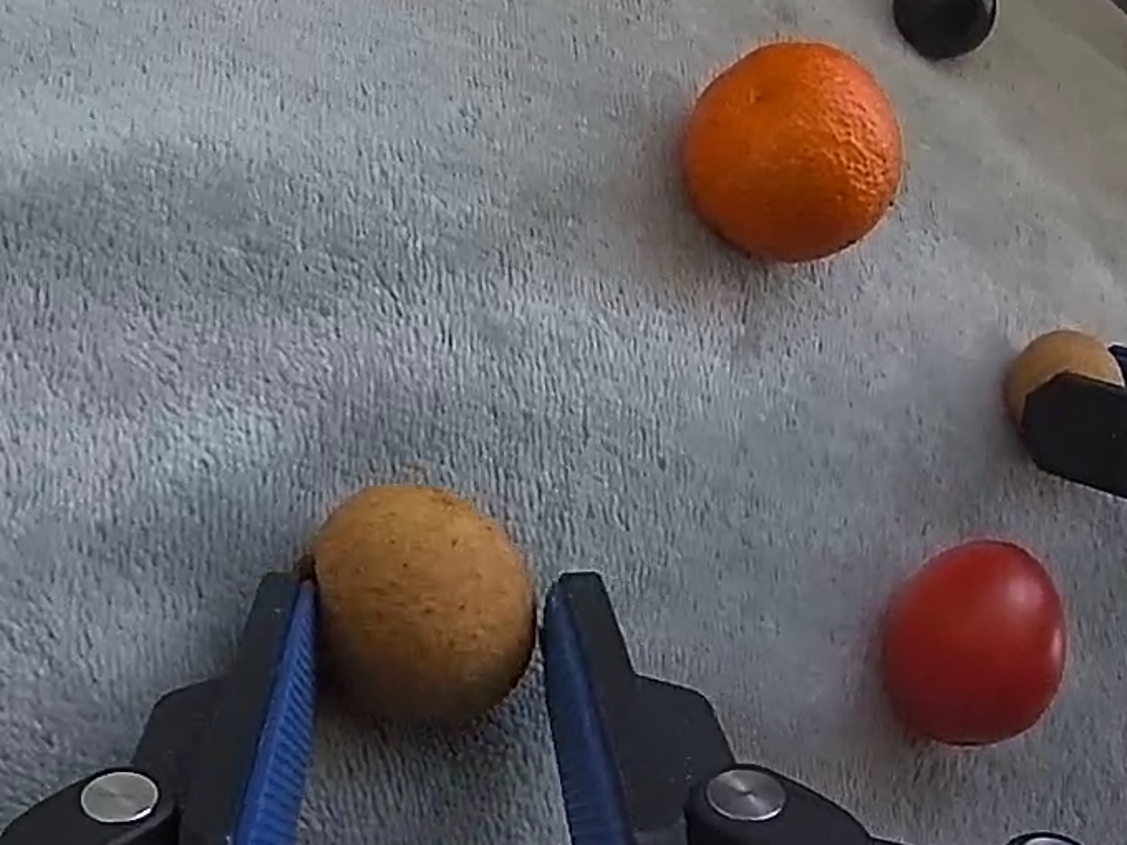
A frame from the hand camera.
**Question:** Is it wrong to say the glossy red tomato at <972, 648> isn't to the left of the whole orange mandarin at <788, 140>?
A: yes
B: no
**Answer:** B: no

**Question:** Picture this frame reflected across its vertical center line. On which side of the whole orange mandarin at <788, 140>, left or right, does the glossy red tomato at <972, 648> land?
A: right
B: left
**Answer:** B: left

